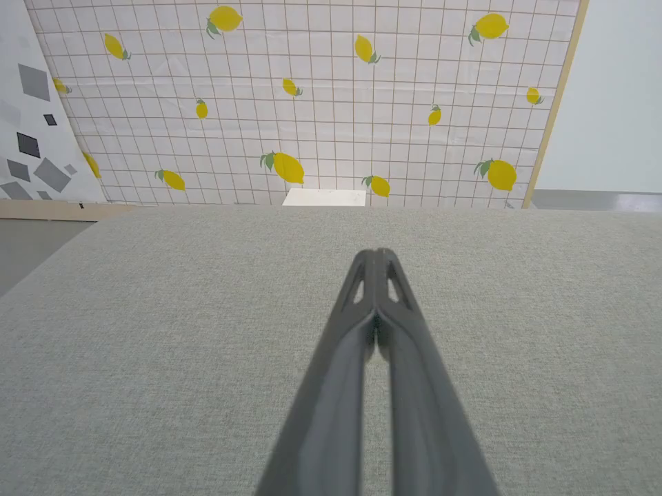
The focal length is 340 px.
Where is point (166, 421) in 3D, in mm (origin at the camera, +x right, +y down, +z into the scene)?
(-101, 107, 217)

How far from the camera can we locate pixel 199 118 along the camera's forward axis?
88.6 centimetres

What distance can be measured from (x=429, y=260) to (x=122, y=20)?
0.893 metres

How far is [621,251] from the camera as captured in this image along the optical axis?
328mm

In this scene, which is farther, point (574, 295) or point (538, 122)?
point (538, 122)

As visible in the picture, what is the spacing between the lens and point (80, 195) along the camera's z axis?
1.073 m

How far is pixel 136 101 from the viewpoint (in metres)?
0.877

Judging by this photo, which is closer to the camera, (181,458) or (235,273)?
(181,458)

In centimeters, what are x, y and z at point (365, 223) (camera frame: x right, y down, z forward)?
(4.2, -3.0, 39.9)

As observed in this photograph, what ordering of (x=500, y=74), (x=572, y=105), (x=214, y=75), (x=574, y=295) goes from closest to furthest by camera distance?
(x=574, y=295) < (x=500, y=74) < (x=214, y=75) < (x=572, y=105)

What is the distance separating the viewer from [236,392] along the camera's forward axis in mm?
228

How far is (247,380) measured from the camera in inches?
9.24

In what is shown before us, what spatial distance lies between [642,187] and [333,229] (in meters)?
1.251

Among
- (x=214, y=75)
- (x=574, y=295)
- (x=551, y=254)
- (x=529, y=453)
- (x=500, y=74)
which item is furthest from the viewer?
(x=214, y=75)

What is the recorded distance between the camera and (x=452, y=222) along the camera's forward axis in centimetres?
39.4

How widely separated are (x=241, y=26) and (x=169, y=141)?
366 millimetres

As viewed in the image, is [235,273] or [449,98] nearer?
[235,273]

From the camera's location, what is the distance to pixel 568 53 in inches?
27.15

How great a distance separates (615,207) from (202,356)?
1391 mm

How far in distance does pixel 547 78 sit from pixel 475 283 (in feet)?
2.364

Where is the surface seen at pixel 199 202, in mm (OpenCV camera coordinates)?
(-386, -136, 1025)

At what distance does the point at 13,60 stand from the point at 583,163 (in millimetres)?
1626

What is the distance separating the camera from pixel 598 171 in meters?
1.013
